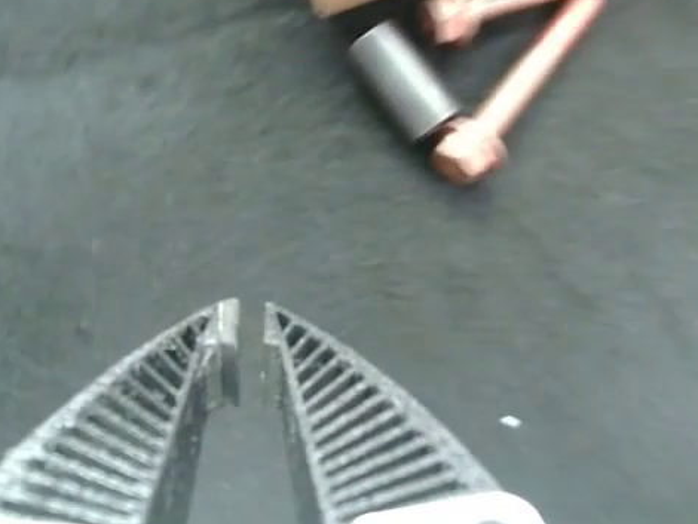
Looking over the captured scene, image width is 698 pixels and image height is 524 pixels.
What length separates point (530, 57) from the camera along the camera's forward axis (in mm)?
197

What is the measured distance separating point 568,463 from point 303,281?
0.086 metres

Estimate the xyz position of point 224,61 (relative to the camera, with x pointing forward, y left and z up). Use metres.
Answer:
(0.199, 0.037, 0.060)

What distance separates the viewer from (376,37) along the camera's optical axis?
0.190m

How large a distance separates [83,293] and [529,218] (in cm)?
12.8

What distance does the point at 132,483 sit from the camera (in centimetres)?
8.8

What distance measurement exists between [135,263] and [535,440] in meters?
0.120

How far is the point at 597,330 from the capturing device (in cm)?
19.1

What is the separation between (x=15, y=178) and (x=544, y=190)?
153 mm

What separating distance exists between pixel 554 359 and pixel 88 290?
0.428ft

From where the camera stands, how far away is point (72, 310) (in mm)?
184

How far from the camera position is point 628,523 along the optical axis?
0.602 ft

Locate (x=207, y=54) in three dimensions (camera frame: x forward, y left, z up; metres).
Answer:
(0.199, 0.043, 0.063)

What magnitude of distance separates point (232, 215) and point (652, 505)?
0.137 metres

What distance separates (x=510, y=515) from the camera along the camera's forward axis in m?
0.081

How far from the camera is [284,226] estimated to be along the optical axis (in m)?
0.191

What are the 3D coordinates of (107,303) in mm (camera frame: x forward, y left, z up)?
(185, 68, -12)

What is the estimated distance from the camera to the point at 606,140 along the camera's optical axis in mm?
199
